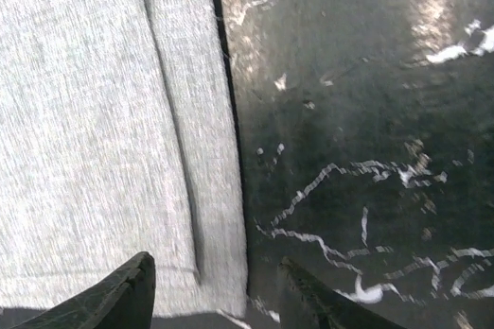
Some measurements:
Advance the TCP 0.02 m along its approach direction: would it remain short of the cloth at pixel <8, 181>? yes
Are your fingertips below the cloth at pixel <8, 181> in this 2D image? Yes.
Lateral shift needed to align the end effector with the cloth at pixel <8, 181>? It's 103 mm left.
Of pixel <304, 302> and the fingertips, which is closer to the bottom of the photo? Pixel <304, 302> is nearer the bottom of the photo than the fingertips.
